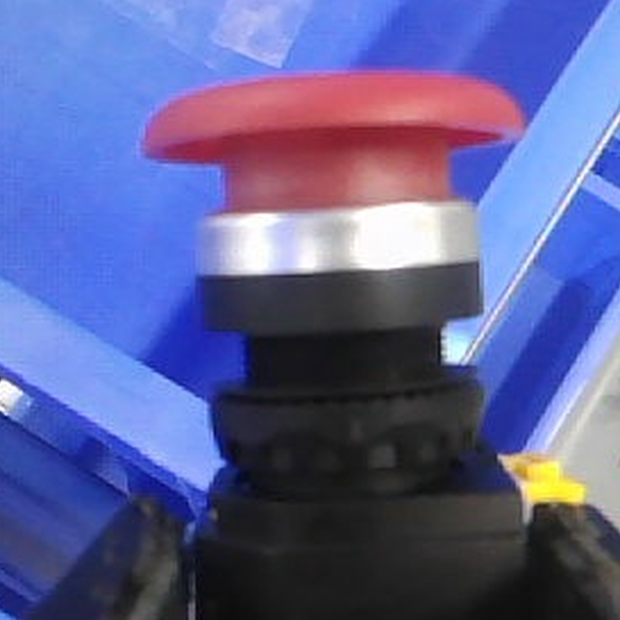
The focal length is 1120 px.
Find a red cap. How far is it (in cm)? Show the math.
Location: (366, 137)
Opposite edges: (144, 149), (518, 133)
Size in the image = sqrt((518 - 144)^2 + (149 - 133)^2) = 374 px
True size: about 3.9 cm
Depth = focal length * true size / size in the image = 1120 * 3.9 / 374 = 11.7 cm
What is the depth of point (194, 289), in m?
0.401
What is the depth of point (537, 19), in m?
0.452
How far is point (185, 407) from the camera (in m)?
0.221
